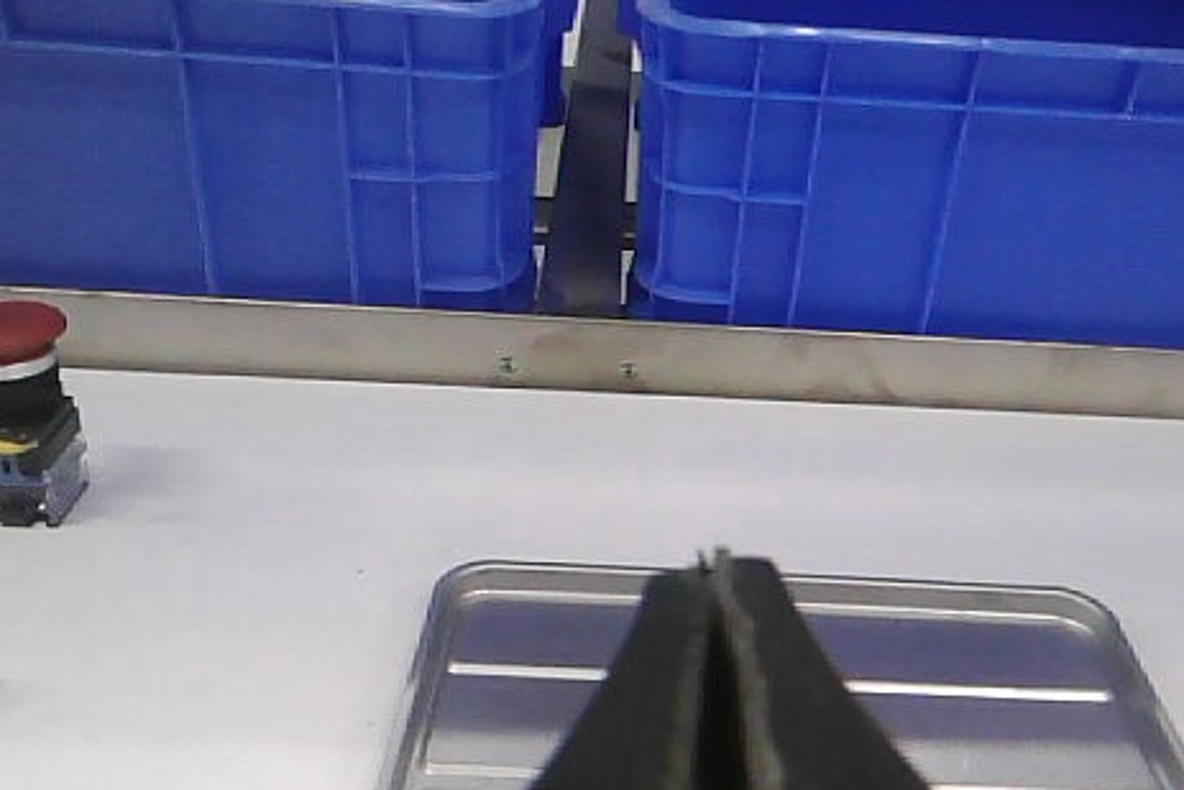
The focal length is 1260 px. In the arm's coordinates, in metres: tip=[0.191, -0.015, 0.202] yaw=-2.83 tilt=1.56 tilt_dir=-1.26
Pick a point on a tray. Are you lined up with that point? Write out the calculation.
Tray: pixel (497, 719)
Spot straight below the gripper: below the picture
Error right in the picture: about -0.057 m
Error up in the picture: about 0.220 m
Picture right, in the arm's axes = (cos(yaw), sin(yaw)) = (cos(-2.83), sin(-2.83)) = (-0.952, -0.307)
Picture up, in the arm's axes = (-sin(yaw), cos(yaw)) = (0.307, -0.952)
Move = error right * picture right + error up * picture up = -0.057 * (-0.952, -0.307) + 0.220 * (0.307, -0.952) = (0.122, -0.192) m
Target = tip + move = (0.191, -0.015) + (0.122, -0.192) = (0.313, -0.207) m
Length of the move = sqrt(0.122^2 + (-0.192)^2) = 0.227 m
Lined up (within 0.02 m)? 0.227 >= 0.02, so no
